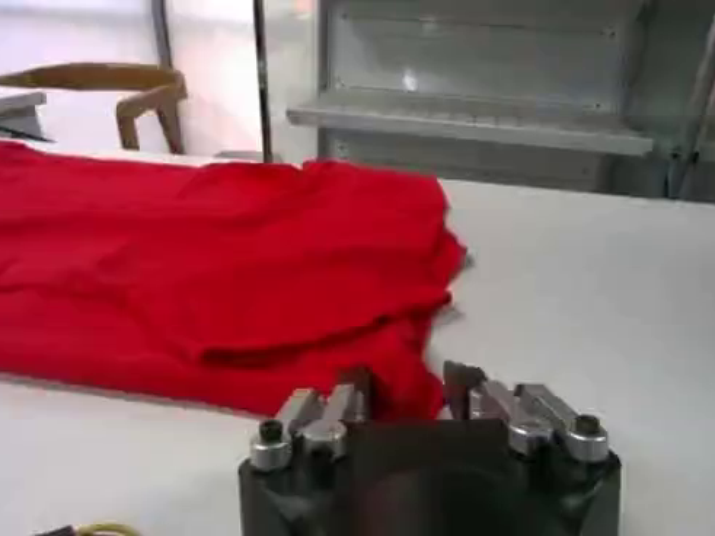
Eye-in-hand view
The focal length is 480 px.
depth from camera for the spot at pixel [370, 128]
Round it.

The depth is 1.24m.

Where along the depth axis is the spot at pixel [341, 75], counting from the camera? Round it.

Around 1.56m.

how far away is the spot at pixel [207, 210] from the camera in this shot
Round it.

The depth is 0.42m.

If you measured straight from the spot at pixel [241, 53] to the spot at pixel [207, 210] with a ruler, what would you get? Round it.

I get 1.62m.

Is it the spot at pixel [241, 53] or the spot at pixel [53, 500] that's farther from the camera?

The more distant is the spot at pixel [241, 53].

Order the spot at pixel [139, 463] and the spot at pixel [299, 300] by distance to the camera: which is closest?

The spot at pixel [139, 463], by the look of it.

